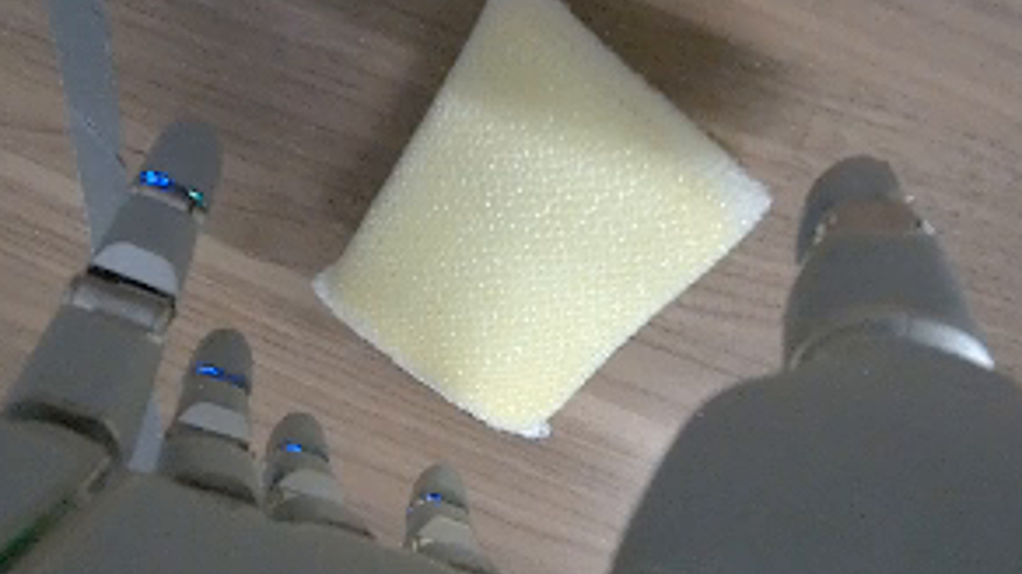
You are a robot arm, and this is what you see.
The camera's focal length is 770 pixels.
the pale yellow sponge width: 2.7 inches
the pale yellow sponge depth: 7.0 inches
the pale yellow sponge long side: 3.8 inches
